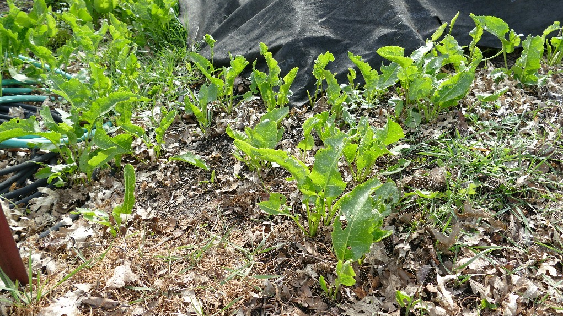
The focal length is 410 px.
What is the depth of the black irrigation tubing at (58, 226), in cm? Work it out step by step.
Endpoints: (40, 238), (79, 214)
True size ≈ 20.8 cm
Apparent size = √((79 - 40)² + (238 - 214)²) = 46 px
Distance from the camera = focal length × true size / apparent size = 410 × 20.8 / 46 = 185.4 cm
